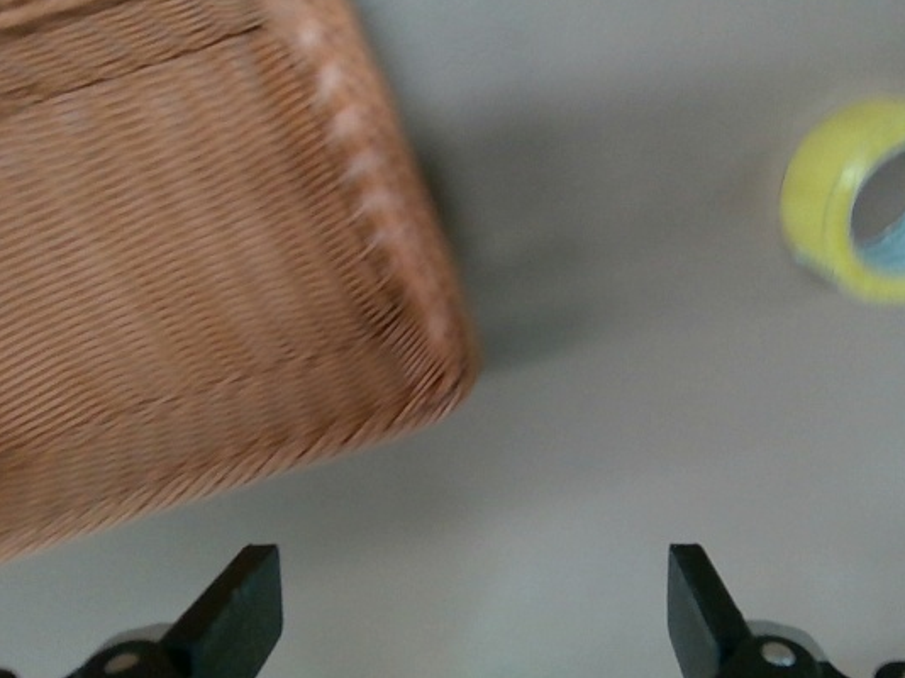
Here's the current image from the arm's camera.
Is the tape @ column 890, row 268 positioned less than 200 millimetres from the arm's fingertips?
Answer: No
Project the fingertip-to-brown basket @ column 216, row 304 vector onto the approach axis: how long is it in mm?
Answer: Approx. 206 millimetres
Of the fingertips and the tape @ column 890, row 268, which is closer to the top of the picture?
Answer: The tape @ column 890, row 268
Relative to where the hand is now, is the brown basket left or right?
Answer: Left
